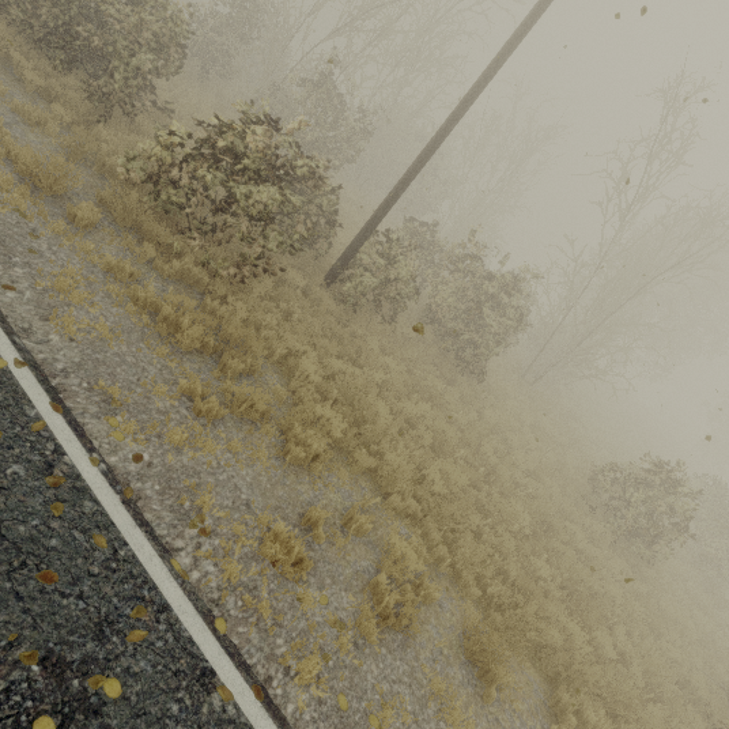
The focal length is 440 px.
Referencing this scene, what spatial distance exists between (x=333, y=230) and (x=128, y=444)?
7.86 metres

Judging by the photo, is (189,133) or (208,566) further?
(189,133)

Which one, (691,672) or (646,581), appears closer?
(691,672)

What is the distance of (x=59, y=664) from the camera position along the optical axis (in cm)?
313

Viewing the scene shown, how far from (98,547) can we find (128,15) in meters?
11.3

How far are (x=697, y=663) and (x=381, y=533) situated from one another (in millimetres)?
9499

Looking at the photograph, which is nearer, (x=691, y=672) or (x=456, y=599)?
(x=456, y=599)

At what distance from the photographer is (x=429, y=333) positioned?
13.4 metres

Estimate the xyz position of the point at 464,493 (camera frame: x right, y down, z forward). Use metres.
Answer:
(2.13, 2.71, 9.05)

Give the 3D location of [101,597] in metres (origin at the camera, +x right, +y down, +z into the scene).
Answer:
(-2.11, 1.88, 3.59)

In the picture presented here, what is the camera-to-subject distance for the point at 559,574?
8.75 m

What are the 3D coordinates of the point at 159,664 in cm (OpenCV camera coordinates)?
(-162, 239, 351)

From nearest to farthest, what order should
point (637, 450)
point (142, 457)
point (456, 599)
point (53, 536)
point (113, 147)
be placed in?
point (53, 536) < point (142, 457) < point (456, 599) < point (113, 147) < point (637, 450)

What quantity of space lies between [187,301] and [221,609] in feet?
14.1

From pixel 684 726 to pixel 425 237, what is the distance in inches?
562

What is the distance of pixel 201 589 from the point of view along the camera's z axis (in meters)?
4.25

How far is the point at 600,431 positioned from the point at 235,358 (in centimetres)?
1909

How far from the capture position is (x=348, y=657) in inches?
185

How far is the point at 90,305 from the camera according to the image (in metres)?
6.07

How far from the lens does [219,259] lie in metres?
8.63

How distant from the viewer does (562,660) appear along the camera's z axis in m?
6.70

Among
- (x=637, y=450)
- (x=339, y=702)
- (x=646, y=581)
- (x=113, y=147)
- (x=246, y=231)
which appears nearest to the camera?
(x=339, y=702)

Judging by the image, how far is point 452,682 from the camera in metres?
5.34
